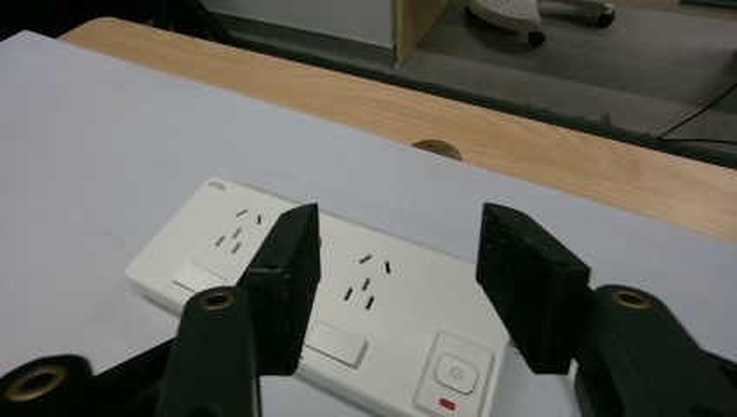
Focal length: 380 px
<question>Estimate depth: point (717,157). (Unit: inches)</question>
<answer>43.8 inches</answer>
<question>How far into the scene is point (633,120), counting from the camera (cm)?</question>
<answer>122.8 centimeters</answer>
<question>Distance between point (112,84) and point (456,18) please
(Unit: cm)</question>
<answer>166.3 centimeters</answer>
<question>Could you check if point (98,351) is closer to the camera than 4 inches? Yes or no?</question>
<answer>no</answer>
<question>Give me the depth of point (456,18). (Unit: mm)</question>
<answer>1723 millimeters</answer>
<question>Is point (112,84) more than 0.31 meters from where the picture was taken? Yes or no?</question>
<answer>yes</answer>
